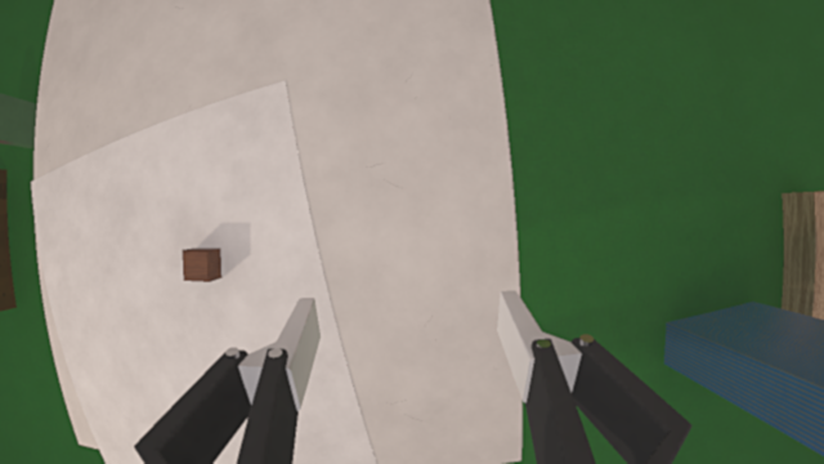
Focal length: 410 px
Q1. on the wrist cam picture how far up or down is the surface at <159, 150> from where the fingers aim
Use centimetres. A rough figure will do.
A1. 3cm up

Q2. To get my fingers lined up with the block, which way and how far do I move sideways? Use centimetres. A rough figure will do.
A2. 21cm left

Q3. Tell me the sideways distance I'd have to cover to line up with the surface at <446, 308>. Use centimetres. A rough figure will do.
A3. 4cm right

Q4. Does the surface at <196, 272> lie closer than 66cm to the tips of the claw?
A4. Yes

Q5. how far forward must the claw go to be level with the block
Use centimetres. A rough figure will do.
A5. 22cm

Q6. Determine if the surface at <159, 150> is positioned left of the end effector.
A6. Yes

